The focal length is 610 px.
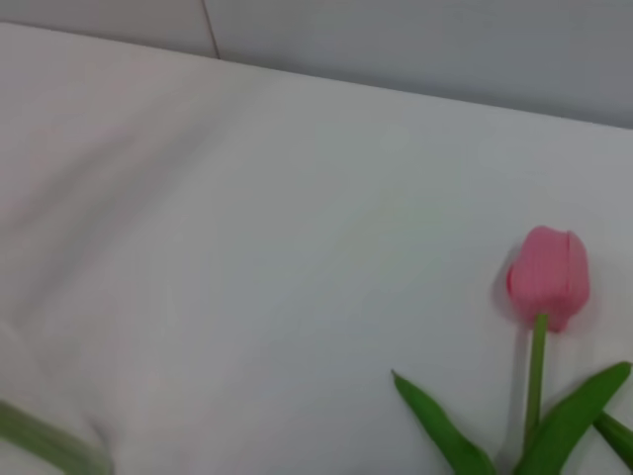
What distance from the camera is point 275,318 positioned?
0.338 metres

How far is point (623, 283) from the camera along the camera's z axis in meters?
0.322

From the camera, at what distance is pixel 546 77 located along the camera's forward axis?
0.400m

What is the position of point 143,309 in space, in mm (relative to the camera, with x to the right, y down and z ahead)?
(-89, 44, 353)

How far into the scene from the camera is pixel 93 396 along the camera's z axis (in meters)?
0.322

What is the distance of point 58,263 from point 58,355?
65 mm

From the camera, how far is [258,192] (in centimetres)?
39.6

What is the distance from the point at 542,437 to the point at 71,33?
528mm

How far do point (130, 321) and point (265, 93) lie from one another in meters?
0.200

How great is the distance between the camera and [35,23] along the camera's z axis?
60.2 centimetres

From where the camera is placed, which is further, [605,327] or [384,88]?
[384,88]

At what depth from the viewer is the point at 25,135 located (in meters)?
0.465

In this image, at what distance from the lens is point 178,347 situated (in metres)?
0.335

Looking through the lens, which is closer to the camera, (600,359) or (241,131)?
(600,359)

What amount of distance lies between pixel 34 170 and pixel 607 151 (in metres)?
0.380

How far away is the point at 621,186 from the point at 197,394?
26.7cm

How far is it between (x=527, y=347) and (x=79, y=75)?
1.302ft

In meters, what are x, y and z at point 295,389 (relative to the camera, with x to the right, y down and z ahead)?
(-0.003, 0.080, 0.311)

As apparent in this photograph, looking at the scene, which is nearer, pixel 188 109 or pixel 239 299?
pixel 239 299

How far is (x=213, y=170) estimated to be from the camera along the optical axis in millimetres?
414

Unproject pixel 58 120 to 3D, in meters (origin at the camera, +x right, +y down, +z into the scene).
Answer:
(-0.183, -0.085, 0.470)
